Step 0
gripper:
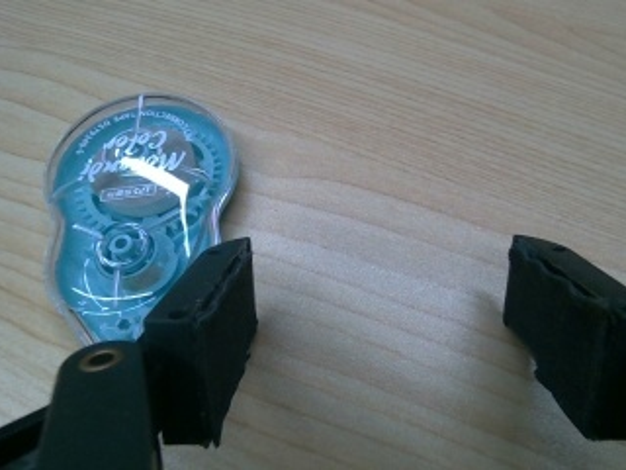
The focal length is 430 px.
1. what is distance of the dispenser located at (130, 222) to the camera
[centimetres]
11.2
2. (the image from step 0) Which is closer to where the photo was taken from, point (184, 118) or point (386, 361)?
point (386, 361)
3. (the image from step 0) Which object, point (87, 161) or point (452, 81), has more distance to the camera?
point (452, 81)
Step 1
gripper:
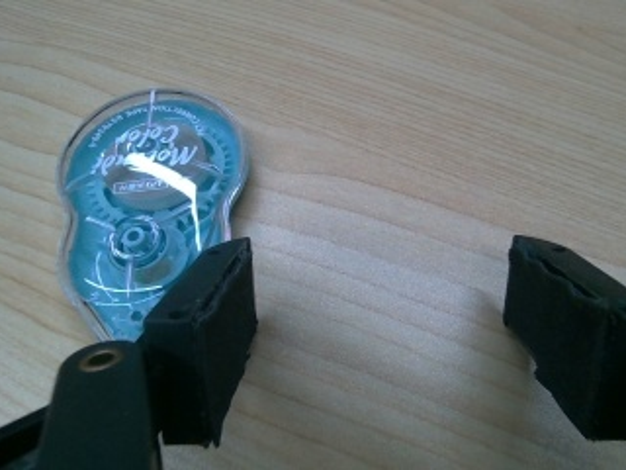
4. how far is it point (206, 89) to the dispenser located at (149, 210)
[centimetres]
6.1
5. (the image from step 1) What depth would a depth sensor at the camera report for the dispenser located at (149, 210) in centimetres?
11.4
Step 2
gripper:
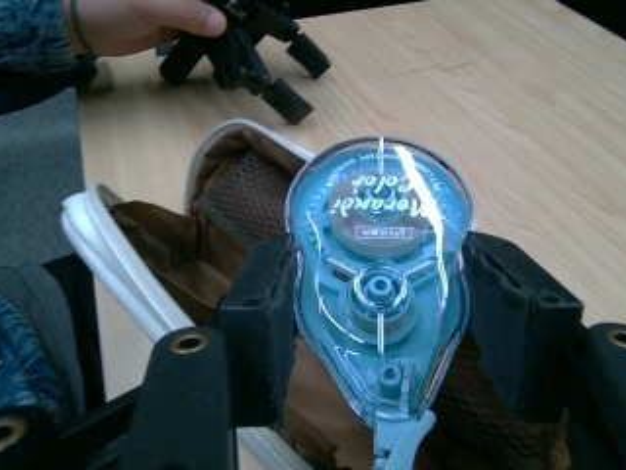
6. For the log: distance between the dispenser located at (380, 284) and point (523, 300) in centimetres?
3.1
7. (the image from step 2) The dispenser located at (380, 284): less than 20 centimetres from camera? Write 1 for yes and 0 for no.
1
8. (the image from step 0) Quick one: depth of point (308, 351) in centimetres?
10.6
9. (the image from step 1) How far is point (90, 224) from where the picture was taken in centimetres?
11.3
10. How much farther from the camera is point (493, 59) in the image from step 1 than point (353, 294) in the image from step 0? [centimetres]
4.3
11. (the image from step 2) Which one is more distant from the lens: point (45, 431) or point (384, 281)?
point (384, 281)
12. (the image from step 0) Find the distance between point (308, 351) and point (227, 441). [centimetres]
2.7
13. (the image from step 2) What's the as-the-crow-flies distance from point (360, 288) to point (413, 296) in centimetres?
1.2
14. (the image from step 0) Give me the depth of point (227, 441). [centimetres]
9.7
